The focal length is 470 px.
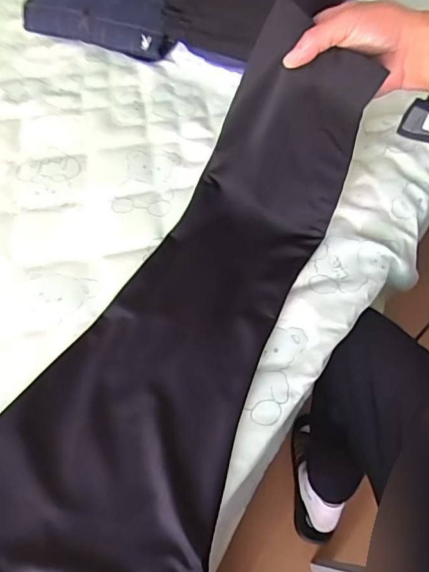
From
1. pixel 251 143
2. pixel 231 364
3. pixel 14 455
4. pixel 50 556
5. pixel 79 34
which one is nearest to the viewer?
pixel 50 556

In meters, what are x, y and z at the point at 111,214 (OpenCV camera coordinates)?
(-0.157, -0.097, 0.694)

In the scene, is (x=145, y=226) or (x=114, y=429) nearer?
(x=114, y=429)

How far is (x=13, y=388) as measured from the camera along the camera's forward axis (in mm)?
525

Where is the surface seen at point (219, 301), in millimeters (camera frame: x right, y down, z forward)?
(2, 25, 582)

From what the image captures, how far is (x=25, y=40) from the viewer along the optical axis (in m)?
0.932

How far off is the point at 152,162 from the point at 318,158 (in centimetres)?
28.8

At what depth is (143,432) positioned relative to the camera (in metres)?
0.482

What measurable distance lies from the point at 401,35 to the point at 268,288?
0.281 metres

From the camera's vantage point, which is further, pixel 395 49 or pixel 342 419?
pixel 342 419

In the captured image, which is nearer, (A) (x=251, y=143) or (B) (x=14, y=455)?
(B) (x=14, y=455)

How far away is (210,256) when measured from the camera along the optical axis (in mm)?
625

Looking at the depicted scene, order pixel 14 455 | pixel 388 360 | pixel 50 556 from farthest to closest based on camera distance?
pixel 388 360, pixel 14 455, pixel 50 556

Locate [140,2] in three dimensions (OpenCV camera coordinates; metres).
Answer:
(-0.138, -0.486, 0.885)

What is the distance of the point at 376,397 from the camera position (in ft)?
2.176

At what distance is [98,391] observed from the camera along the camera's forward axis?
502 mm

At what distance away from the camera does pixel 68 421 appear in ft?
1.573

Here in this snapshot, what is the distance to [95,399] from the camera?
0.497 meters

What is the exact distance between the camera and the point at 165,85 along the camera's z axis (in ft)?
2.853

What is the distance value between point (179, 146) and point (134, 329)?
36.2 cm

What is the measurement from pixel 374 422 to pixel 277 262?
27.0cm

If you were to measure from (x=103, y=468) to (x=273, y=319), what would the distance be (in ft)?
0.861

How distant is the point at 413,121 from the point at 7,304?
0.510 m
